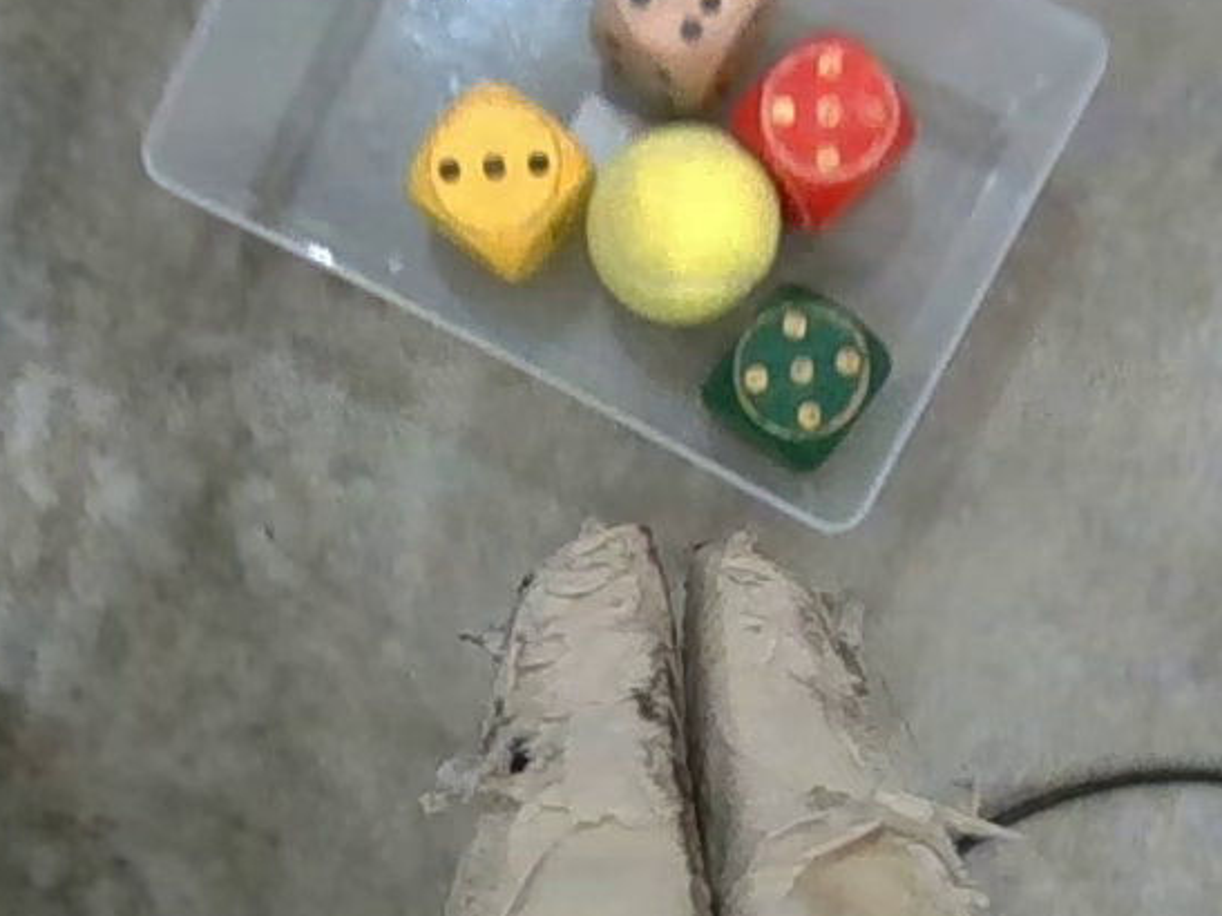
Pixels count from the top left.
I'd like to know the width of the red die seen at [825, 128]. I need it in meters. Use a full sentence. The true width of the red die seen at [825, 128] is 0.052m.
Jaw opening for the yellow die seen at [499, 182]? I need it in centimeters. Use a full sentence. The yellow die seen at [499, 182] has a width of 5.5cm.
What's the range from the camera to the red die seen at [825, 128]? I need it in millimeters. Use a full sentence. From the viewpoint of this photo, the red die seen at [825, 128] is 469mm away.
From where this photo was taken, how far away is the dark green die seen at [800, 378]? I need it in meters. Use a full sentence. The range from the camera to the dark green die seen at [800, 378] is 0.474m.
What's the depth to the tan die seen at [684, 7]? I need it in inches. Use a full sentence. The tan die seen at [684, 7] has a depth from the camera of 18.5in.
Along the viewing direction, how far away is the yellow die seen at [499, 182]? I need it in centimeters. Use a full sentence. The depth of the yellow die seen at [499, 182] is 47.7cm.
